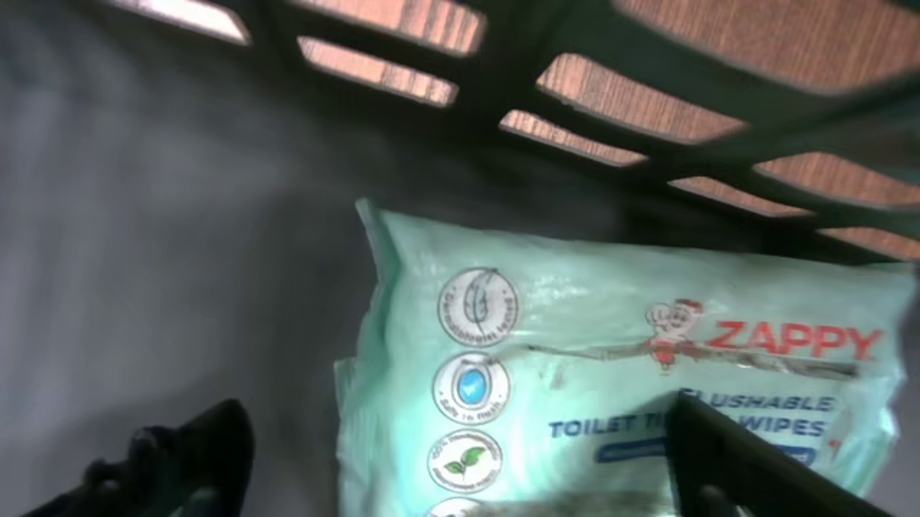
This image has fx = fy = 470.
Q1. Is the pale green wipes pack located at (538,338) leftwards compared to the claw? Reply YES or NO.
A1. NO.

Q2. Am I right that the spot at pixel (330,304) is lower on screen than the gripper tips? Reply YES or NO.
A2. NO.

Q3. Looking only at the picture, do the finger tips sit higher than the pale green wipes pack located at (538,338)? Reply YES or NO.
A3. NO.

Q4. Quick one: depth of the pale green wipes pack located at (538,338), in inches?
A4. 3.6 inches.

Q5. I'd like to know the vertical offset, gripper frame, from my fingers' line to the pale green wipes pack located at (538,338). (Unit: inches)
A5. Up by 0.7 inches.

